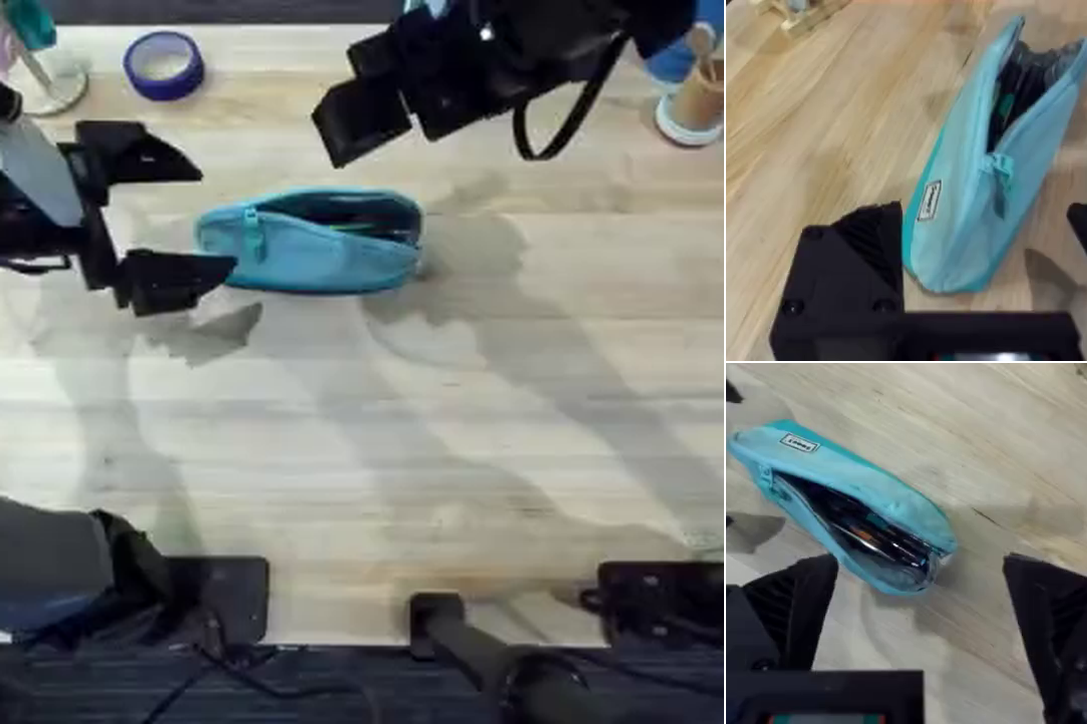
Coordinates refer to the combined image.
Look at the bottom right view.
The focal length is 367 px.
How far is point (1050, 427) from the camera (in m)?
0.39
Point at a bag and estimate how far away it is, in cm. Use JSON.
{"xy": [843, 513], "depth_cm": 35.8}
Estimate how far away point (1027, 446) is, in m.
0.39
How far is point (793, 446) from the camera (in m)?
0.34
